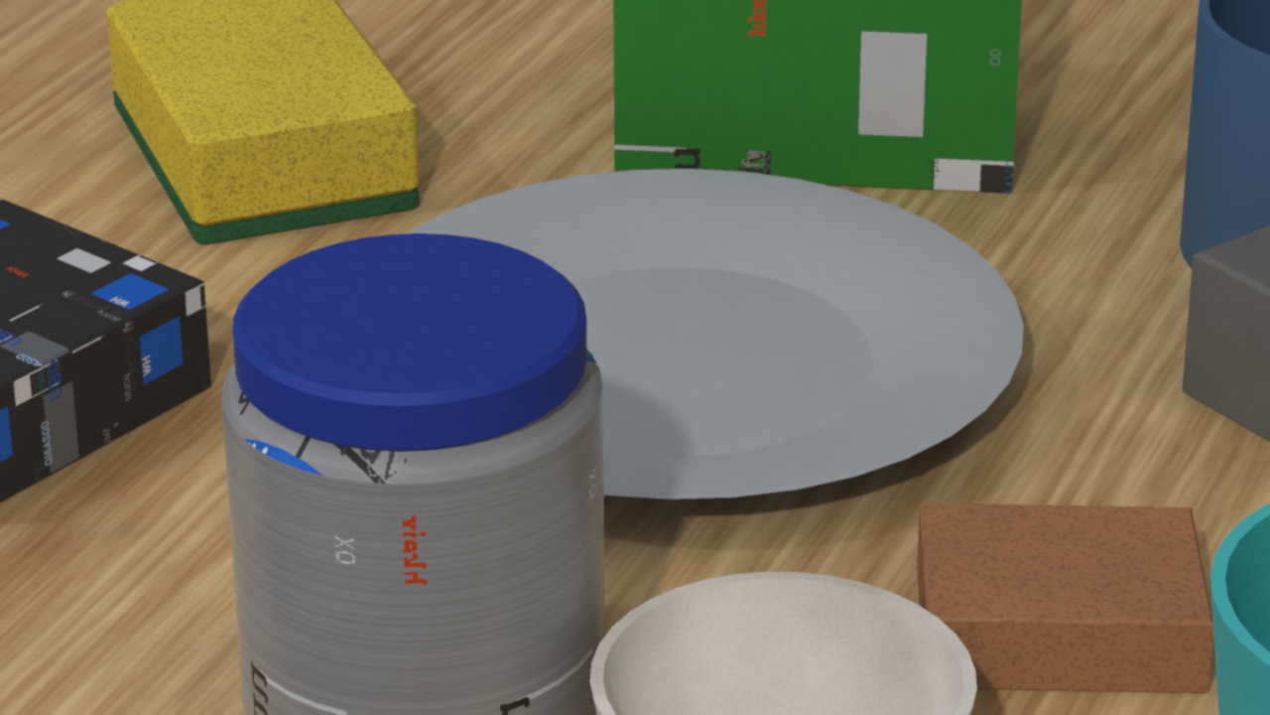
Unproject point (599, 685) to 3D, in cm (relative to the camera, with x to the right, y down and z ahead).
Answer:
(-0.8, 7.5, 82.4)

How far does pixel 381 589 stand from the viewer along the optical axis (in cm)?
81.3

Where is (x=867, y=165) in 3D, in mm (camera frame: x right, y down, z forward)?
(73, -60, 1125)

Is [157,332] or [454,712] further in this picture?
[157,332]

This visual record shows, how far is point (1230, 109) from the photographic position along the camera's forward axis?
3.416ft

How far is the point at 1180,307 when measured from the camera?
3.476 ft

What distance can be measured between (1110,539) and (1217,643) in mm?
182

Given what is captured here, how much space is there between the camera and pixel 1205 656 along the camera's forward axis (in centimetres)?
87.9

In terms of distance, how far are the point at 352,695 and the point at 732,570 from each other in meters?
0.140

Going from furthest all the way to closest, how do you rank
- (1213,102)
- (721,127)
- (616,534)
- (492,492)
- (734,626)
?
(721,127) > (1213,102) > (616,534) > (734,626) > (492,492)

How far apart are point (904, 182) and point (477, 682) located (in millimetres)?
346

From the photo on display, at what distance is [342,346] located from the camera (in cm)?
81.4

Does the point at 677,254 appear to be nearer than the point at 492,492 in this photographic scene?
No

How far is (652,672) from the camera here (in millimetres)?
855

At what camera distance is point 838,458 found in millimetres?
958

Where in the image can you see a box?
[1070, 595]

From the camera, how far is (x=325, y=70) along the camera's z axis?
1120 mm

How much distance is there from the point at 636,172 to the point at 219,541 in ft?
0.712

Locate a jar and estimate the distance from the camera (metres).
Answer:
(415, 483), 0.800 metres
